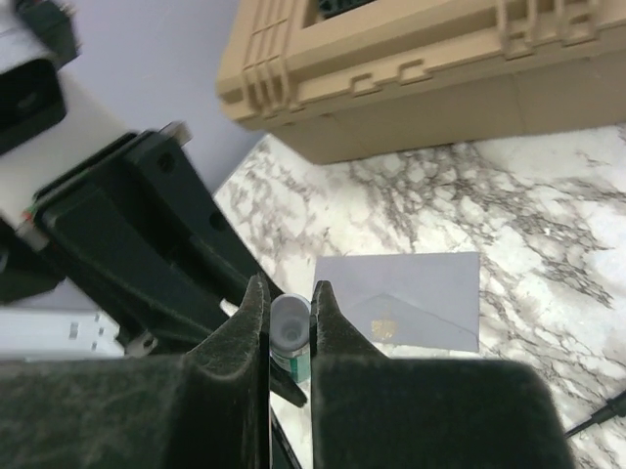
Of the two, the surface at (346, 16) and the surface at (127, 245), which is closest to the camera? the surface at (127, 245)
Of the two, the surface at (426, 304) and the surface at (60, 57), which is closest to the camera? the surface at (60, 57)
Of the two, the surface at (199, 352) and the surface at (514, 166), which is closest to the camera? the surface at (199, 352)
